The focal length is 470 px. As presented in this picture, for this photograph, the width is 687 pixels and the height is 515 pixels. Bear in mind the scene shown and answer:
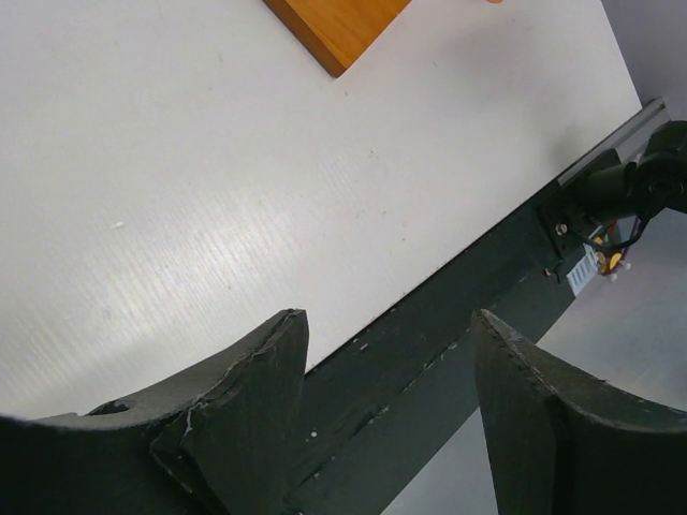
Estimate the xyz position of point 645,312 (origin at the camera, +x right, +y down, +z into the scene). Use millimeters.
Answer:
(412, 75, 590)

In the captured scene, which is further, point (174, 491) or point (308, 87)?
point (308, 87)

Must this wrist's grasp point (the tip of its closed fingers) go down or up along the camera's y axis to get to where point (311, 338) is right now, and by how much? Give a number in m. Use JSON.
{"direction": "down", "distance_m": 0.040}

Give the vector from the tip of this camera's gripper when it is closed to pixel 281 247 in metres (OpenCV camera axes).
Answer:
(-0.059, -0.027, 0.202)

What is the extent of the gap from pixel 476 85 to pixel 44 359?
1.425ft

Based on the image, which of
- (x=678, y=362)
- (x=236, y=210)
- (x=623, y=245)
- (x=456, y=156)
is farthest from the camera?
(x=678, y=362)

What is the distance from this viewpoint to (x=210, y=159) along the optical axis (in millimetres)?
333

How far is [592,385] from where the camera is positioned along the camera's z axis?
0.264ft

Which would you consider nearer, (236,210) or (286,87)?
(236,210)

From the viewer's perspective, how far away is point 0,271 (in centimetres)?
27.1

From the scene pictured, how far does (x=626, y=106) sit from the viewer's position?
0.63m

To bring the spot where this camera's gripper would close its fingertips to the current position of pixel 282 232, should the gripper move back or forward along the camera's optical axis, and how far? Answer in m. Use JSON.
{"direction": "forward", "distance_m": 0.203}

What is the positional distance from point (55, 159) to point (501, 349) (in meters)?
0.29

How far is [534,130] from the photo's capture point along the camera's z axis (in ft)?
1.69

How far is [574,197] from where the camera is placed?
527 millimetres

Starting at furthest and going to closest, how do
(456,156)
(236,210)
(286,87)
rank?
(456,156) > (286,87) > (236,210)

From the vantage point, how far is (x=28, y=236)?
27.9 centimetres

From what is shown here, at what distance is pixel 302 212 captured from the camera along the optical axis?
0.36 m

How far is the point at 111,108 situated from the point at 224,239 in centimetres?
10.6

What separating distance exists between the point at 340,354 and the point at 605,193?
363 mm

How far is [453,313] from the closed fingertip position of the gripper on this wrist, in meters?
0.29

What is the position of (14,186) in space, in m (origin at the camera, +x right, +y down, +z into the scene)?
(-0.183, -0.040, 0.279)

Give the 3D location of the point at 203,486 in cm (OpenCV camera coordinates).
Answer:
(-2.1, 3.4, 7.2)

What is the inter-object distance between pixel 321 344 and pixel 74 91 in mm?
228

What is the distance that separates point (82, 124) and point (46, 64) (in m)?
0.04

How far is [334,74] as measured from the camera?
1.261ft
